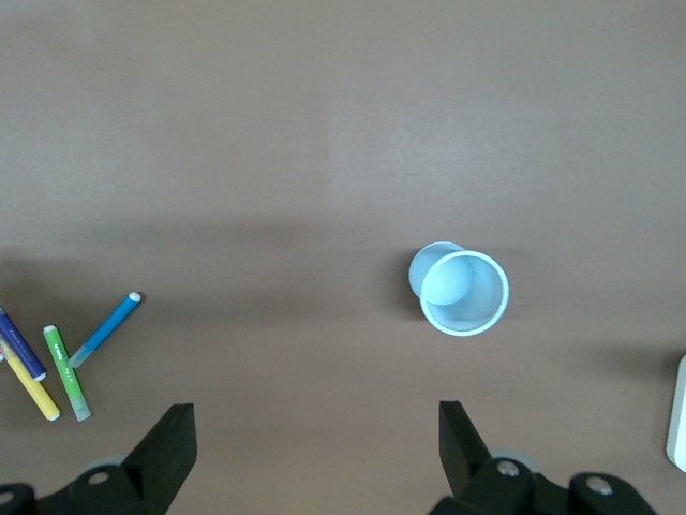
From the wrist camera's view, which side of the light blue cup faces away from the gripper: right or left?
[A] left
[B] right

[B]

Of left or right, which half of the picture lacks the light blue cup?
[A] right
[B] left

[B]

